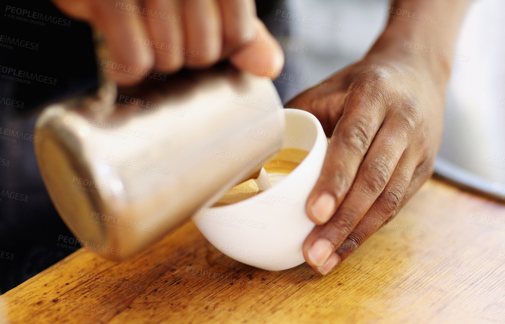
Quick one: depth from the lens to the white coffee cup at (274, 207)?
roughly 27.8 centimetres

